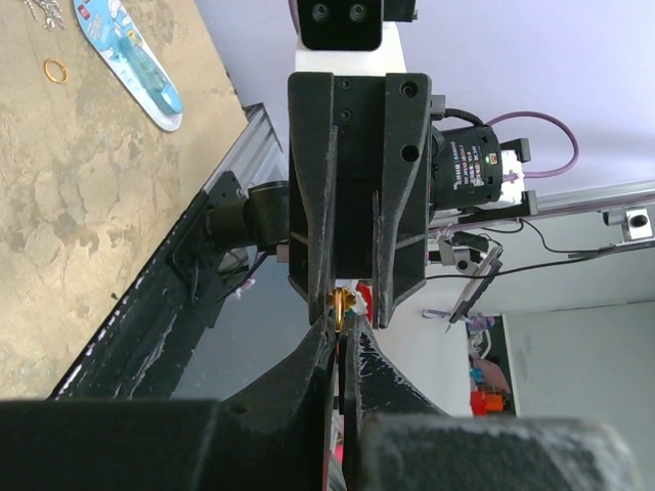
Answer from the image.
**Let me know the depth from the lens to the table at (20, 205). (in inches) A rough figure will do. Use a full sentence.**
The table at (20, 205) has a depth from the camera of 15 inches.

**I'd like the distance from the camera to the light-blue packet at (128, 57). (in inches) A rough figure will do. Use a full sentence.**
From the viewpoint of this photo, the light-blue packet at (128, 57) is 20 inches away.

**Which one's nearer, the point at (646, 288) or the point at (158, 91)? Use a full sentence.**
Of the point at (646, 288) and the point at (158, 91), the camera is closer to the point at (158, 91).

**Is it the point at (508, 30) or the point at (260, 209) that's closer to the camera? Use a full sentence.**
Out of the point at (508, 30) and the point at (260, 209), closest to the camera is the point at (260, 209).

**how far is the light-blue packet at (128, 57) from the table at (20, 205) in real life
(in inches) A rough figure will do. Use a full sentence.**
Taking depth into account, the table at (20, 205) and the light-blue packet at (128, 57) are 9 inches apart.

